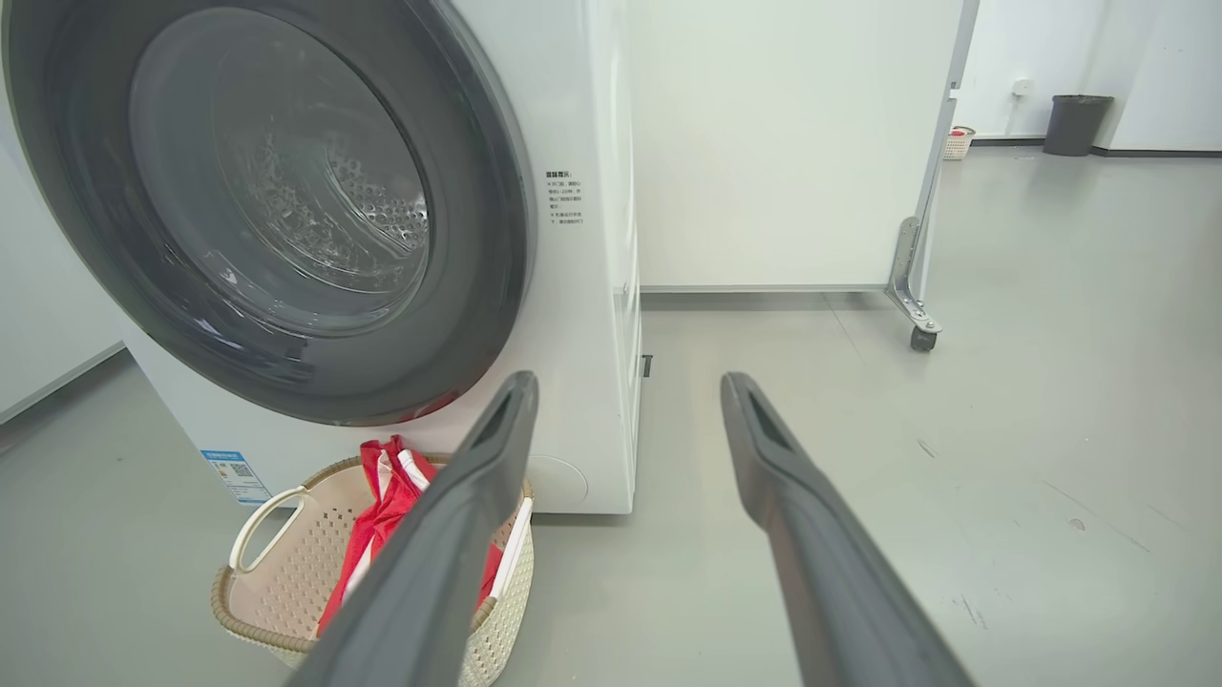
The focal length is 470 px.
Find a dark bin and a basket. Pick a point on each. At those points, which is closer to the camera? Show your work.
Dark bin: pixel (1080, 111), depth ≈ 233.9 cm
Basket: pixel (269, 594), depth ≈ 47.2 cm
Compare the depths: 47.2 < 233.9
Answer: basket
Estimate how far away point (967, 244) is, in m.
1.407
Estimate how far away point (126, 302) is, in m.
0.456
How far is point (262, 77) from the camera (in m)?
0.402
